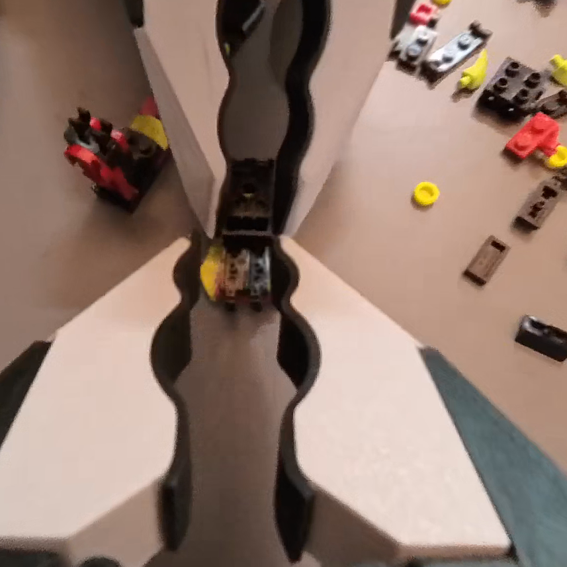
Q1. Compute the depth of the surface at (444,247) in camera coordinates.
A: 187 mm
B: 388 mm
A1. A: 187 mm

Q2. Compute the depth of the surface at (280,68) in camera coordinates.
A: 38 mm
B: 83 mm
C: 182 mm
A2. C: 182 mm

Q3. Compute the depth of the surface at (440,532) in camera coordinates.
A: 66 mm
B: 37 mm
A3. A: 66 mm

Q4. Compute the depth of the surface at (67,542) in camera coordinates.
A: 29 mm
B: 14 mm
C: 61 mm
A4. C: 61 mm

